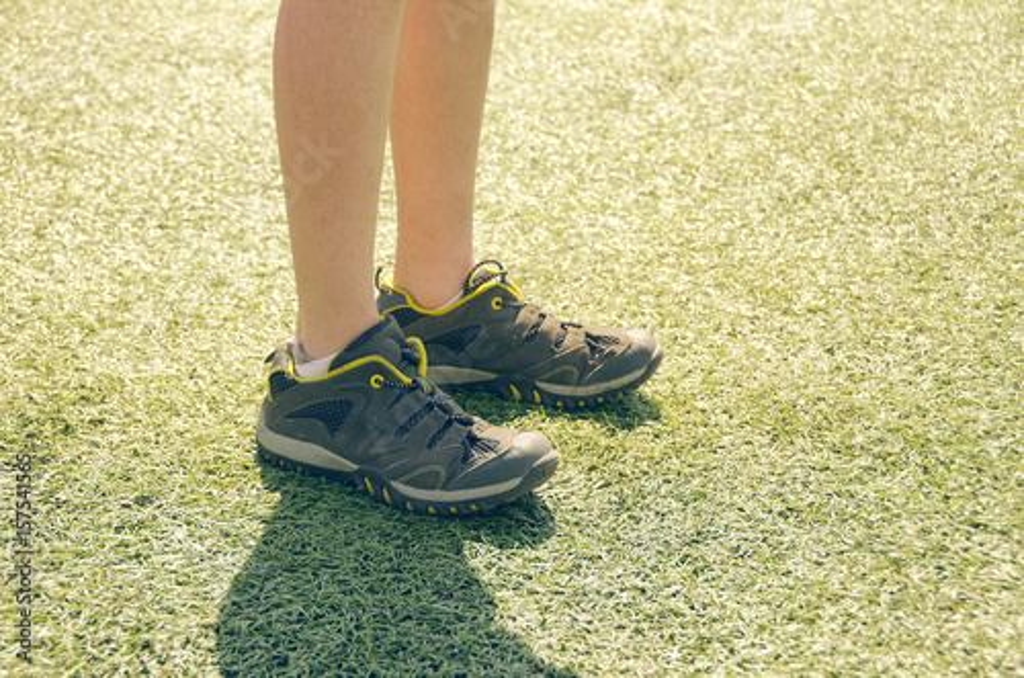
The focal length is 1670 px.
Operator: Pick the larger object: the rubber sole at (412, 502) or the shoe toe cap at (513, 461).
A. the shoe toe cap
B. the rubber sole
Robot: B
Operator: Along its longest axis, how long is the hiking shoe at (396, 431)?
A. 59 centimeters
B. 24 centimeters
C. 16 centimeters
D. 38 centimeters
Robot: B
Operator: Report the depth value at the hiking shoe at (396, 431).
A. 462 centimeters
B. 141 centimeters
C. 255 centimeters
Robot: B
